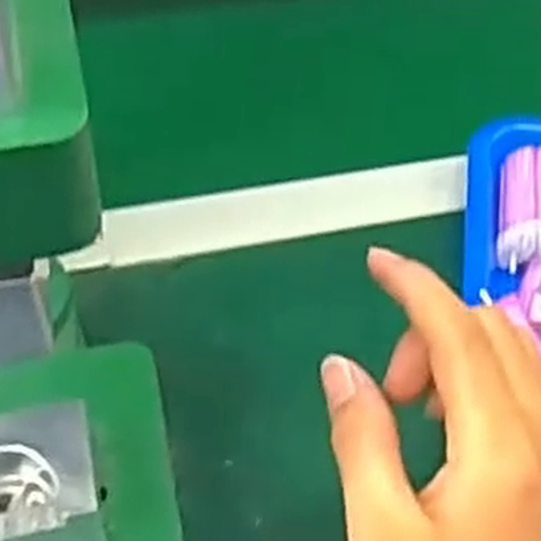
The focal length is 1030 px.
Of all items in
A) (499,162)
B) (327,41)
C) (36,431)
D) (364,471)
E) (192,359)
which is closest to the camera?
(364,471)

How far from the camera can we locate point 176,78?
0.644 m

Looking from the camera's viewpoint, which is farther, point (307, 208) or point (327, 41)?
point (327, 41)

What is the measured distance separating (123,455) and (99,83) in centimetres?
27.9

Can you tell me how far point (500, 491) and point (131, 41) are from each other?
1.310ft

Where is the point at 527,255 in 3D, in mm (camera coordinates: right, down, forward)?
(127, -7, 503)

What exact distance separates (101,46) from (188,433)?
0.834 ft

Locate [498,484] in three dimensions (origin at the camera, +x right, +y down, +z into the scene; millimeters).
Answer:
(68, 63, 308)

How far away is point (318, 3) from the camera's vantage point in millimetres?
696

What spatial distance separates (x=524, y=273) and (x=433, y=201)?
0.078 m

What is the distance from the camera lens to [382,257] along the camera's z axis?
13.56 inches

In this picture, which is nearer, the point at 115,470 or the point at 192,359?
the point at 115,470

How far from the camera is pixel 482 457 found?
0.310m

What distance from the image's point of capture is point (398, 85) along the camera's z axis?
0.735 metres

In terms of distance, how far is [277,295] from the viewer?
1.705 ft

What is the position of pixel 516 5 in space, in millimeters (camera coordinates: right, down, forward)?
(193, -207, 790)

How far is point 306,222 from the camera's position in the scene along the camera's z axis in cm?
55.6

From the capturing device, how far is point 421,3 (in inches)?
28.66

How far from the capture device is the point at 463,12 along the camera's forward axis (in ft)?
2.455

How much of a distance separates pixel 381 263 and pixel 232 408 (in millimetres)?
151

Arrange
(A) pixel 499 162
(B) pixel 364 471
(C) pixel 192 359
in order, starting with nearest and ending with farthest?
(B) pixel 364 471 → (C) pixel 192 359 → (A) pixel 499 162

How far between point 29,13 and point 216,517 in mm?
256

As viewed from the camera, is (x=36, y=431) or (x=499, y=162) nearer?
(x=36, y=431)
